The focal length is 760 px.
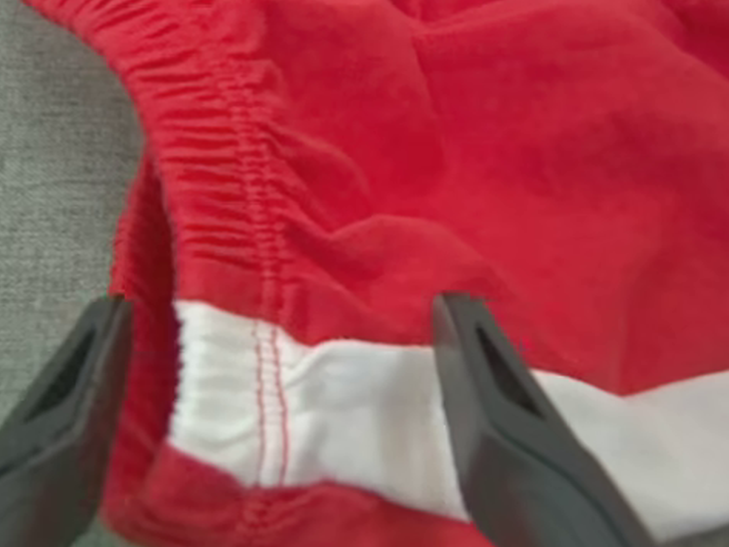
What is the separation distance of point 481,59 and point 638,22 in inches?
1.37

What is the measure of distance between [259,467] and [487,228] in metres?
0.070

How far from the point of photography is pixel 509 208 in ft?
0.495

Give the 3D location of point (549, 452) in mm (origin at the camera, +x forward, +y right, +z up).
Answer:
(78, 18, -18)

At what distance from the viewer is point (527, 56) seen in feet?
0.509

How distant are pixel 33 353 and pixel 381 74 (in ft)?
0.253

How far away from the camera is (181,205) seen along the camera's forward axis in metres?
0.102

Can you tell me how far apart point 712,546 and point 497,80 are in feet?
0.304

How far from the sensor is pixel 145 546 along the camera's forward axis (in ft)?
0.331

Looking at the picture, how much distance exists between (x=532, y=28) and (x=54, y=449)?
124 millimetres

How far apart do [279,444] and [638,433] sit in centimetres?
6.5

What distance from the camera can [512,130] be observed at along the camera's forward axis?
0.155 metres

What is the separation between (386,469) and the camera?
107mm

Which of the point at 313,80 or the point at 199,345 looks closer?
the point at 199,345

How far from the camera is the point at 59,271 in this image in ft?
0.416

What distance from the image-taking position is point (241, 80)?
11.0cm

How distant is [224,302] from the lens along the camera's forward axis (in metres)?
0.100

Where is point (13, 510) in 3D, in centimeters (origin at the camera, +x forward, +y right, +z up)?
(6.8, -3.3, -2.3)

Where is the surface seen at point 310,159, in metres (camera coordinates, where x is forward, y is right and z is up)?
(0.113, -0.008, 0.017)

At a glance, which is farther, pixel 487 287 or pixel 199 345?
pixel 487 287
